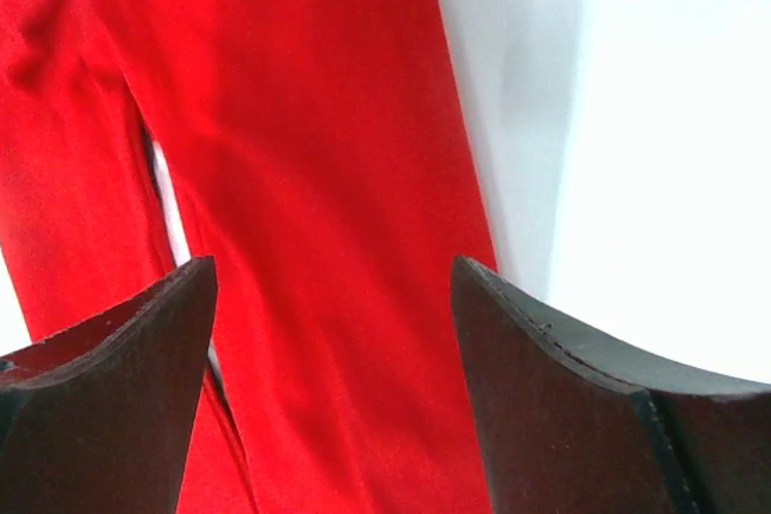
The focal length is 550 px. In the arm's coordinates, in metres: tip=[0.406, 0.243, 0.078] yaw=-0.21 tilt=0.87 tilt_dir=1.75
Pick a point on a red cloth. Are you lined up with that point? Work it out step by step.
Red cloth: at (243, 17)
Going straight down, the gripper lands at: (389, 244)
Error right in the picture ≈ -0.055 m
Error up in the picture ≈ 0.082 m
Picture right, in the arm's axes = (cos(yaw), sin(yaw)) = (cos(-0.21), sin(-0.21)) = (0.978, -0.208)
Picture up, in the arm's axes = (-sin(yaw), cos(yaw)) = (0.208, 0.978)
Move = error right · picture right + error up · picture up = -0.055 · (0.978, -0.208) + 0.082 · (0.208, 0.978) = (-0.037, 0.092) m
New position = tip + move = (0.406, 0.243) + (-0.037, 0.092) = (0.369, 0.335) m
Length of the move = √((-0.037)² + 0.092²) = 0.099 m
Lined up (within 0.02 m)? 0.099 ≥ 0.02, so no
